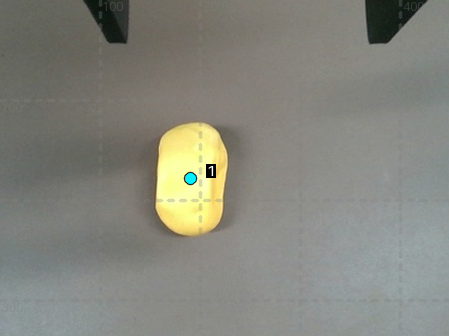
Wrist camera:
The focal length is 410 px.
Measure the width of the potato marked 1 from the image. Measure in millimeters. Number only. 54
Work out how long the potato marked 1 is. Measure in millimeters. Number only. 89
